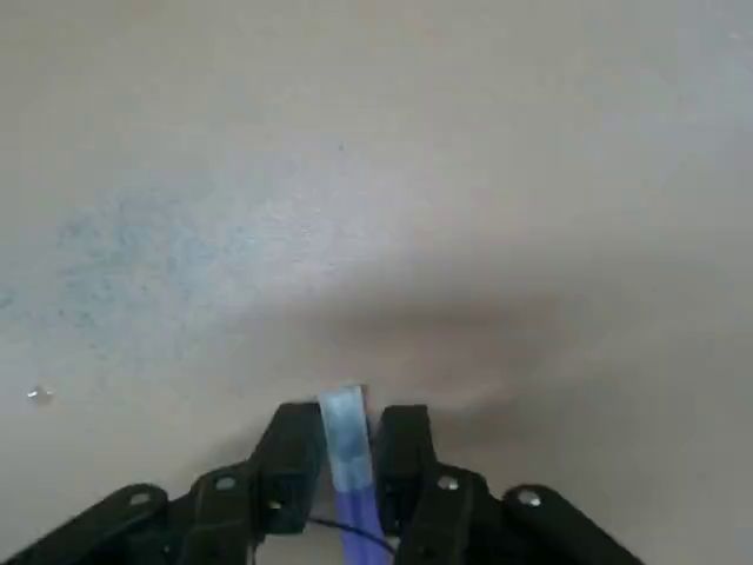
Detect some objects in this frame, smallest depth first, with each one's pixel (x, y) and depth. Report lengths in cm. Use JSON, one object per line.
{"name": "small silver metal piece", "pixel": [528, 498], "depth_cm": 10.5}
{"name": "small silver metal piece", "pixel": [40, 396], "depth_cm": 17.4}

